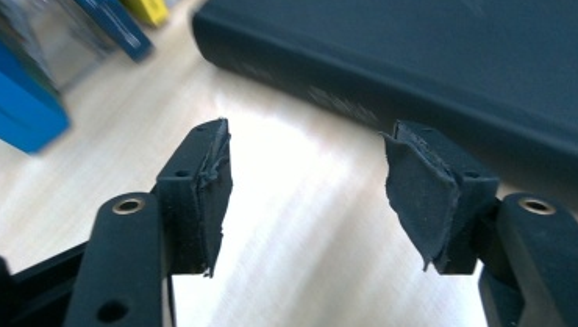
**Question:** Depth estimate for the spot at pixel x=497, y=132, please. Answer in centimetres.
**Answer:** around 12.2 cm

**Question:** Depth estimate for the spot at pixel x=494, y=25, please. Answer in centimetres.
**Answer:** around 13.8 cm

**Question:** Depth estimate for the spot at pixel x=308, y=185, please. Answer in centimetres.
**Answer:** around 16.0 cm

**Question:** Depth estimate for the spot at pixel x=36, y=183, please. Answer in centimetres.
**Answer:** around 18.6 cm

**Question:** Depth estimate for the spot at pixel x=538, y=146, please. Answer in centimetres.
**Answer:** around 11.7 cm

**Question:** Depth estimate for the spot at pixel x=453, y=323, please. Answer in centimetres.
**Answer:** around 12.6 cm

